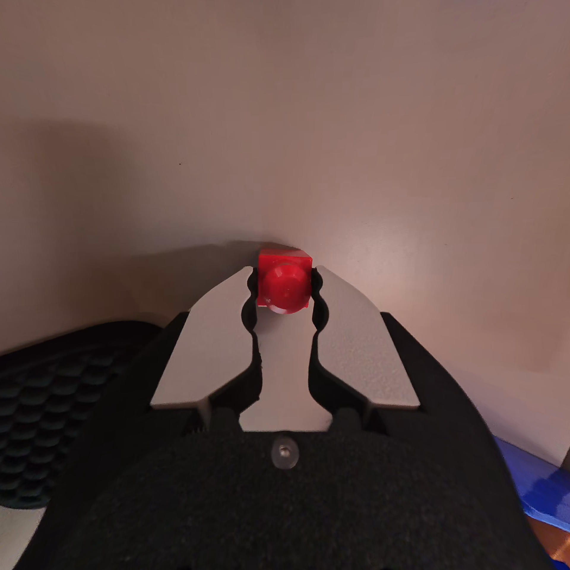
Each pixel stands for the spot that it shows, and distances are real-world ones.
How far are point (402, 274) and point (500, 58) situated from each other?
15.3 cm

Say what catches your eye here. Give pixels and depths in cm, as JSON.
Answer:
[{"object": "red block", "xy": [284, 285], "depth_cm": 12.0}]

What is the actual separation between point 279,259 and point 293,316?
6.9 centimetres

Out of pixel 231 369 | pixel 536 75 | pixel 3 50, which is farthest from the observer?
pixel 536 75

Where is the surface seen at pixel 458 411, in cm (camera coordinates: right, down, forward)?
(4.4, 3.2, 6.1)

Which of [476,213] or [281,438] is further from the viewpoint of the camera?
[476,213]

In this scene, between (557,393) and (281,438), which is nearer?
(281,438)

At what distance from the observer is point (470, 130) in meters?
0.167

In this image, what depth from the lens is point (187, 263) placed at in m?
0.172

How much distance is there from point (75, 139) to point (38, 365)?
14.8cm

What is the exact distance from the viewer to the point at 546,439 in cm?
25.2

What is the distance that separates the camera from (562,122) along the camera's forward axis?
0.563 feet

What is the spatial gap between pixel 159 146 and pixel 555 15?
0.880ft

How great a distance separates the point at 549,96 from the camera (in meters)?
0.167

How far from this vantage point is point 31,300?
0.168 meters

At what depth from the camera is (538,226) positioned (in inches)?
7.49

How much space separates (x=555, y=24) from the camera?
155mm

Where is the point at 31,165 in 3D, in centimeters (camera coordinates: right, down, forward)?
(-15.6, -7.4, 14.7)
